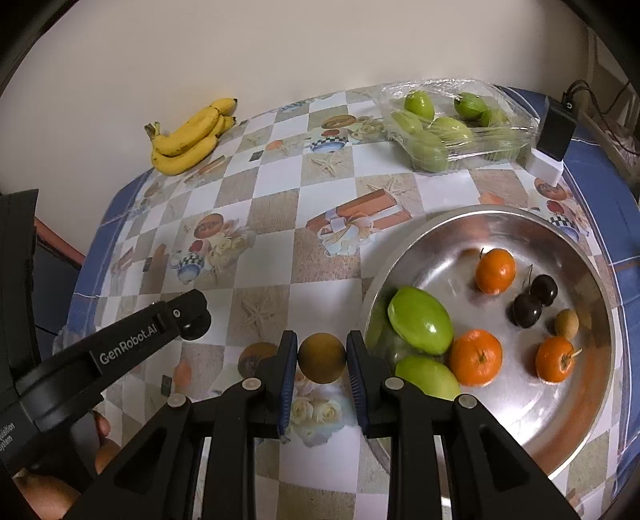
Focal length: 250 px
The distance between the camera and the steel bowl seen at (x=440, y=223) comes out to 17.1 cm.
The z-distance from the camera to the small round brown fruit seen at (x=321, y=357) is 11.5 cm.
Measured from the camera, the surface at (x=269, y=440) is 17.0 cm away.
